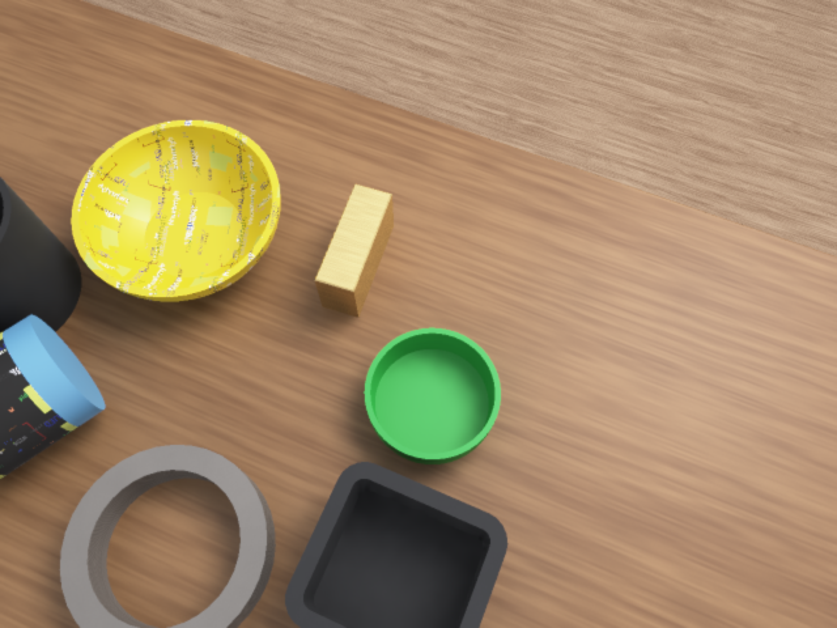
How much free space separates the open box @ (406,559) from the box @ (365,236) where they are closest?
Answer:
9.7 cm
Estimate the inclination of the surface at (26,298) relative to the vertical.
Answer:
0°
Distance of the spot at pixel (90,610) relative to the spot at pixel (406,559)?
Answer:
15.5 cm
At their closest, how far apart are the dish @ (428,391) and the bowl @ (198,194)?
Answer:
9.0 cm
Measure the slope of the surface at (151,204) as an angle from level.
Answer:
36°
